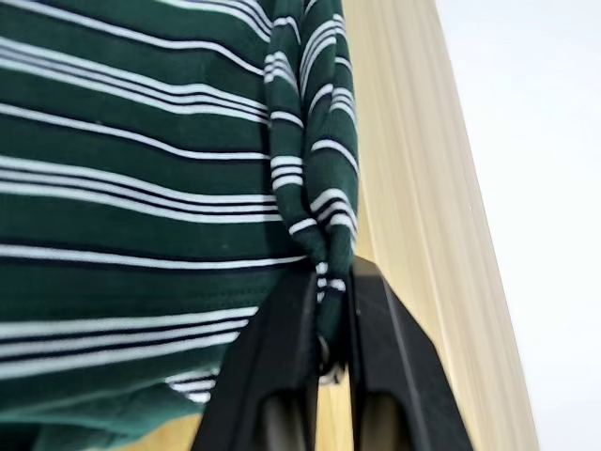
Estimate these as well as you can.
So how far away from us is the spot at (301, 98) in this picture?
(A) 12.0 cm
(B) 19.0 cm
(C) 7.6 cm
A
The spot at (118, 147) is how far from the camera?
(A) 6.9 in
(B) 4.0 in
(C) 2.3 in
B
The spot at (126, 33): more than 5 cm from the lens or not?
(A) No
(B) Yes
B
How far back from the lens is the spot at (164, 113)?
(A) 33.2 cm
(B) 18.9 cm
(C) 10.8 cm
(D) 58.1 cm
C
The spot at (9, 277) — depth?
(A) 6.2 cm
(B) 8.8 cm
B
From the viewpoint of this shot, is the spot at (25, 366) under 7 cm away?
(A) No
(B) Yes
A
